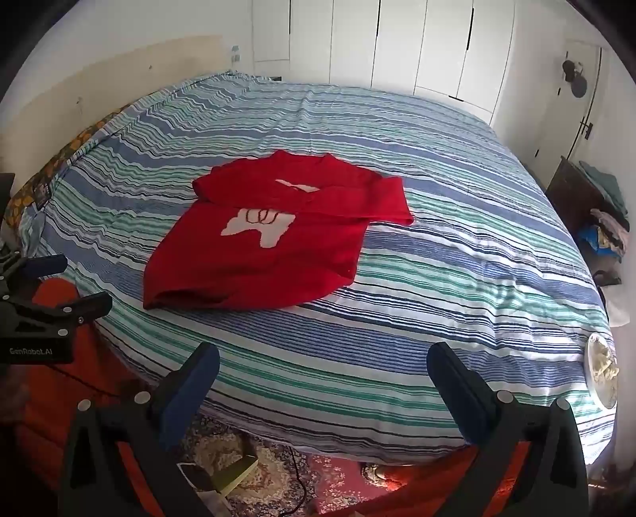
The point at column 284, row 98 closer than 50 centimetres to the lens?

Nope

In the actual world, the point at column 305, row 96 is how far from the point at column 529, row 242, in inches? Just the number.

48.4

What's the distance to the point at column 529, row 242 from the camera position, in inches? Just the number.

16.8

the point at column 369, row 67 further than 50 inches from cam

Yep

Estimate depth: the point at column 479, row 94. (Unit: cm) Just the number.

138.9

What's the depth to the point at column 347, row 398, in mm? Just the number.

240

